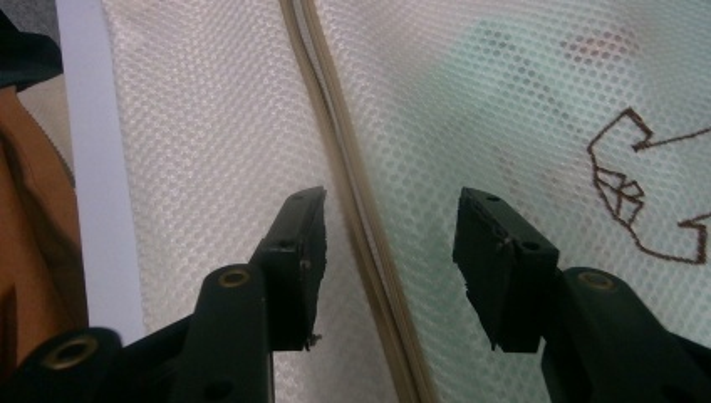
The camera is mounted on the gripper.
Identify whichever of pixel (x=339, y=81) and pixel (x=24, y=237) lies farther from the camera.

Pixel (x=24, y=237)

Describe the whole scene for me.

A black two-fingered gripper is held open over a white mesh fabric with a beige zipper running across it. Brown stitching forms an outline on the right side of the mesh, and something greenish shows faintly through it. Along the left there is a pale flat surface and some orange-brown cloth.

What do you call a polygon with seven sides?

A heptagon

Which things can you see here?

I can see a white mesh fabric, a beige zipper, brown stitching, orange-brown cloth, a pale surface and black gripper fingers.

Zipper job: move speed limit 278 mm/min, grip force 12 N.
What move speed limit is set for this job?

The move speed limit is 278 mm/min.

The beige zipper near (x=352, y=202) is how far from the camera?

0.133 meters

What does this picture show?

It shows a black gripper positioned over a zipper on white mesh material.

